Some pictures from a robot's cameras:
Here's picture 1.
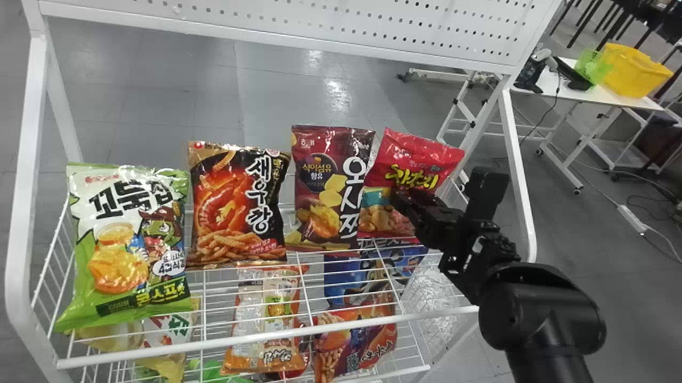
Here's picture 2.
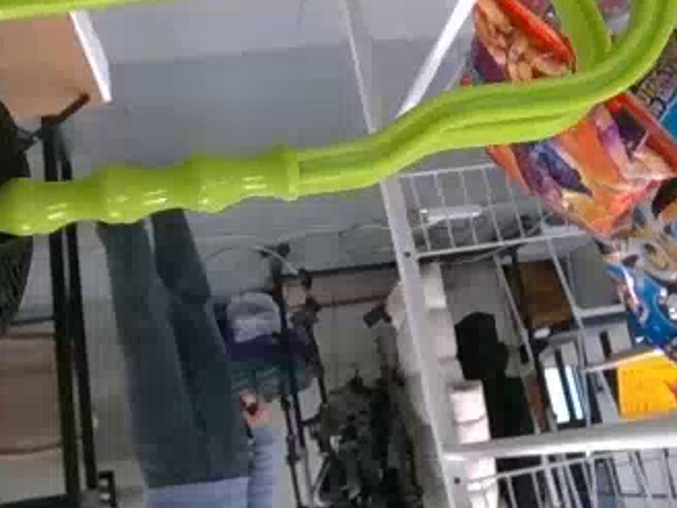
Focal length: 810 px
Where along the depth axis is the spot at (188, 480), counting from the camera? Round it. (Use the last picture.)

2.0 metres.

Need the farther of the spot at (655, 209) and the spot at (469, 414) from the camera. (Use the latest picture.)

The spot at (469, 414).

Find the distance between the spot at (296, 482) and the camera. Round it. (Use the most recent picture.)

3.1 metres.

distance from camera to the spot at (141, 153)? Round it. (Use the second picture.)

2.1 metres.

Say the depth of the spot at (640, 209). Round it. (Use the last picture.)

0.6 metres.

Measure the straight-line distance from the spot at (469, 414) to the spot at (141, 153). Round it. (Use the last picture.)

1.4 metres.

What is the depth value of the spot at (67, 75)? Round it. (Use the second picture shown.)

1.4 metres.

